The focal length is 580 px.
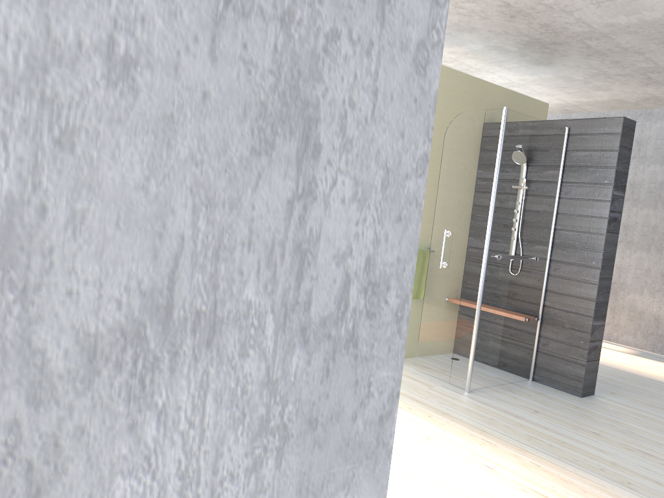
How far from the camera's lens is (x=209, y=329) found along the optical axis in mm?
224

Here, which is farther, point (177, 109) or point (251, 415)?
point (251, 415)

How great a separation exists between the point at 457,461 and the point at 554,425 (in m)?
1.07

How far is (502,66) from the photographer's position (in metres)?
5.57

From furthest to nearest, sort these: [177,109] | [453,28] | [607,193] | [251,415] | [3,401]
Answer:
[453,28]
[607,193]
[251,415]
[177,109]
[3,401]

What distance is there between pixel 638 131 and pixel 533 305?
3.46 meters

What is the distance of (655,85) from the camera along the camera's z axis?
5639 millimetres

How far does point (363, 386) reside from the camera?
280 millimetres

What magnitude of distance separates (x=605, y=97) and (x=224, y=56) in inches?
277

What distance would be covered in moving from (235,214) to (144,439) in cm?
9

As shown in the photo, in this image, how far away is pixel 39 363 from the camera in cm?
19

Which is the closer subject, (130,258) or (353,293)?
(130,258)

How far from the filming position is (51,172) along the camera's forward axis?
0.18m

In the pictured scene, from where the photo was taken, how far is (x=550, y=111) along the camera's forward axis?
24.4ft

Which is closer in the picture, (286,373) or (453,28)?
(286,373)

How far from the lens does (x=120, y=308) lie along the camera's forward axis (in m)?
0.20

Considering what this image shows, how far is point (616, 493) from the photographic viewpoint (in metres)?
2.85

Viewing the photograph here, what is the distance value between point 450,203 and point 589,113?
3904 mm

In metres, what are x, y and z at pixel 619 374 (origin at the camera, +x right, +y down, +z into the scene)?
(2.66, 1.16, 5.32)

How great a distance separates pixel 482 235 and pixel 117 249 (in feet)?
13.5

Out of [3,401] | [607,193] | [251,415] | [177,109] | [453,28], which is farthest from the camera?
[453,28]

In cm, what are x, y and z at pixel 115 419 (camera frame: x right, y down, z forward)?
(-8, 6, 21)

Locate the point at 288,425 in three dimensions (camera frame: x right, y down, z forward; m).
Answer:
(-0.02, 0.08, 0.25)
